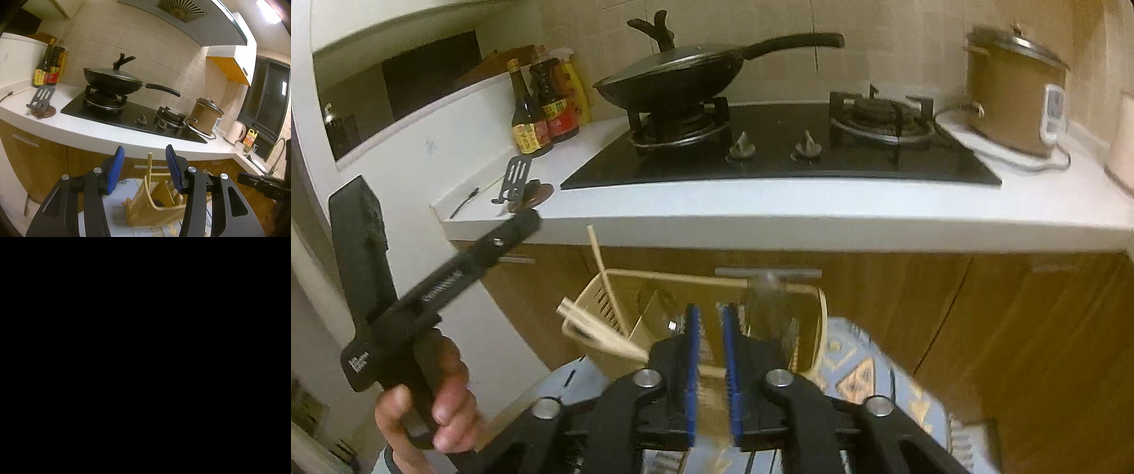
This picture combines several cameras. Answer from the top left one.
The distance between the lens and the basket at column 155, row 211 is 12.7 centimetres.
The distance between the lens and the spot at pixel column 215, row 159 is 52.7 centimetres.
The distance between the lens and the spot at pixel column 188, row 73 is 90.4 centimetres.
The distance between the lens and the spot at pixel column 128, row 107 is 62.9 centimetres.
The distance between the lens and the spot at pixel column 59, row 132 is 22.9 centimetres.
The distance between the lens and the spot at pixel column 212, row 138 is 73.4 centimetres.
